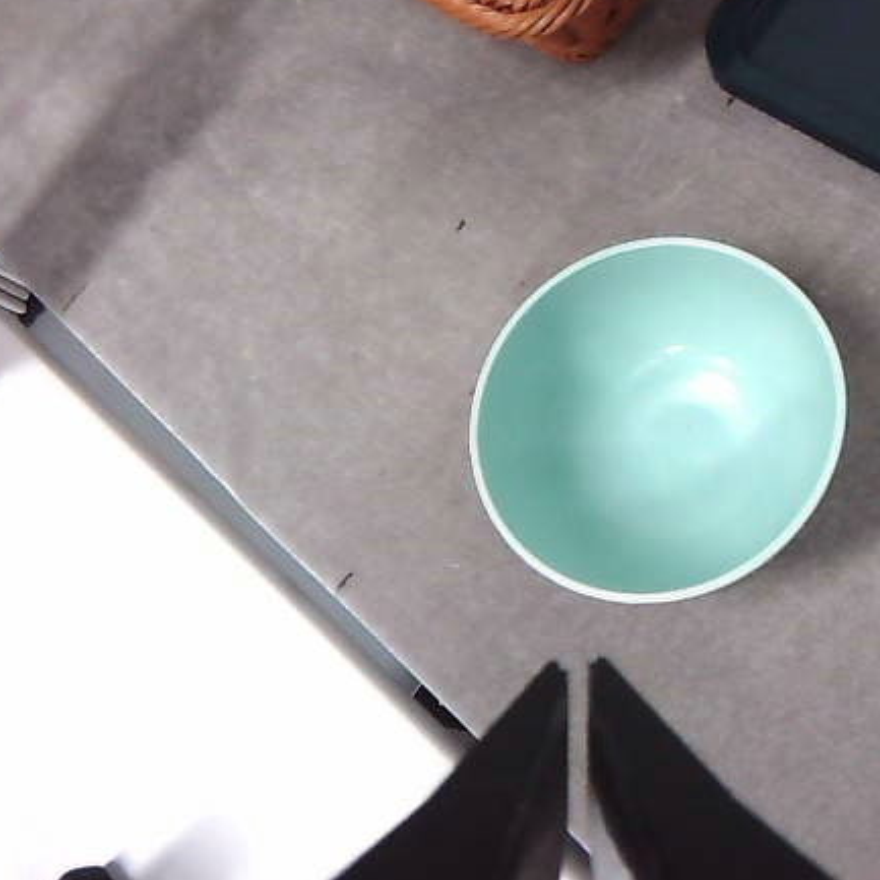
Is the bowl at (x=659, y=407) narrow enough to fit between gripper fingers that open to 23 cm?
yes

Assuming the camera doesn't move, which way should the bowl at (x=659, y=407) be pushed sideways so it sits in the horizontal centre of the image?
left

